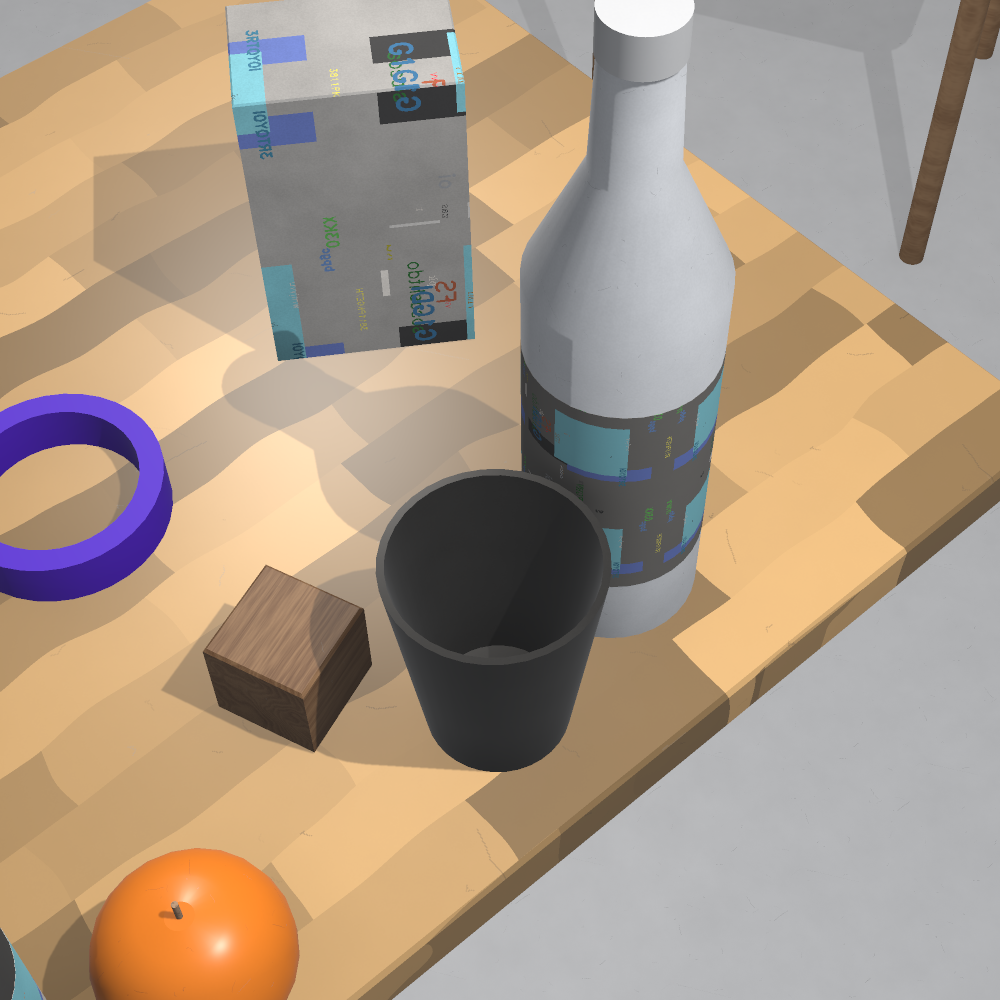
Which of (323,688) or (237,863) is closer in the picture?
(237,863)

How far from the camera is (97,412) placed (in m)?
0.790

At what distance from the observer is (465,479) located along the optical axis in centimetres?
66.2

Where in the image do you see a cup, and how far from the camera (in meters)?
(495,600), 0.716 meters

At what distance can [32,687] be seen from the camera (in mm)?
734

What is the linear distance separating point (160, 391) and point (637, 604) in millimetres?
260

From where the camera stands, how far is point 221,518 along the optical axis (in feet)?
2.571

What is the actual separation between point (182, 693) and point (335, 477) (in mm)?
126

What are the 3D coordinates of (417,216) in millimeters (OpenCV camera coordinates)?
(-37, -126, 772)

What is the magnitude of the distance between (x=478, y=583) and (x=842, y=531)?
17.6 centimetres

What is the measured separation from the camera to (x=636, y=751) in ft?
2.335

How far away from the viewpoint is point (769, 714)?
1661 millimetres

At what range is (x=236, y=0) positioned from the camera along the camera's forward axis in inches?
39.28

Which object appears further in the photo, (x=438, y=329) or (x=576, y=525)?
(x=438, y=329)

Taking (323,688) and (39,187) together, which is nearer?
(323,688)

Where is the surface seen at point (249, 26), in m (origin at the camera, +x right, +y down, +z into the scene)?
(-0.106, -0.200, 0.737)

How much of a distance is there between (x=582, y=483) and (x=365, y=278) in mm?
193

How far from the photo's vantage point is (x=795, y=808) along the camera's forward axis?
1603 millimetres
